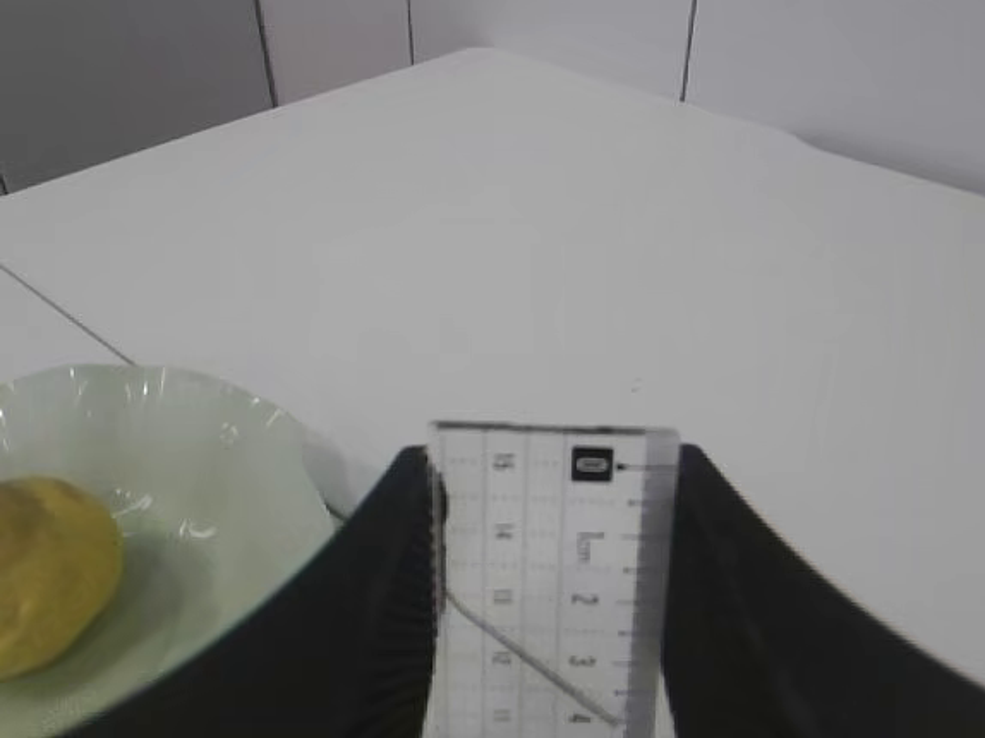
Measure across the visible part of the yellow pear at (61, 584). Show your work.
Actual size: about 6.4 cm
Opposite edges: (61, 481), (61, 654)
Size in the image = 654 - 481 = 173 px
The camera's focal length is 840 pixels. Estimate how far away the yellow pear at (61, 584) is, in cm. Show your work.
Distance from the camera = focal length * actual size / size in the image = 840 * 6.4 / 173 = 31.1 cm
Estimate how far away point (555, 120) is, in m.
0.847
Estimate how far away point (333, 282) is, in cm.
57.6
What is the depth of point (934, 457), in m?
0.447
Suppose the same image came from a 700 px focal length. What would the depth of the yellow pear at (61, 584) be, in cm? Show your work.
Distance from the camera = focal length * actual size / size in the image = 700 * 6.4 / 173 = 25.9 cm
